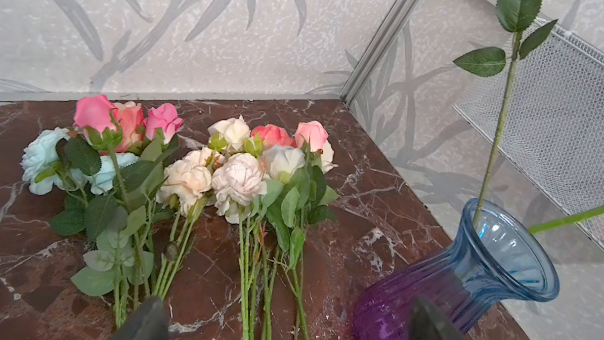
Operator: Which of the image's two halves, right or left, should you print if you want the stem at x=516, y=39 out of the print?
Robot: left
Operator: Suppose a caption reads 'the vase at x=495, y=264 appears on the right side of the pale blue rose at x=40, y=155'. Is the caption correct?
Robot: yes
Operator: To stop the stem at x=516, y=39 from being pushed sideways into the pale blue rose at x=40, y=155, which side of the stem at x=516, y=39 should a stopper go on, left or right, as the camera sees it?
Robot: left
